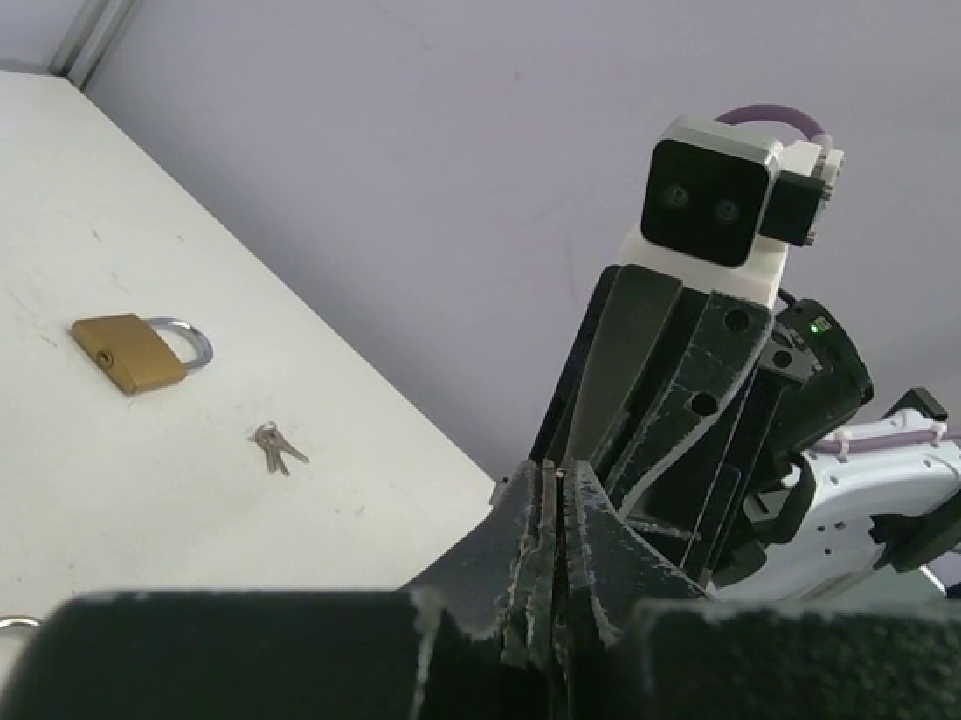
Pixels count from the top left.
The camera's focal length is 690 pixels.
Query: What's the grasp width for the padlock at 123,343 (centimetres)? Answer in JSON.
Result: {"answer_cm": 9.4}
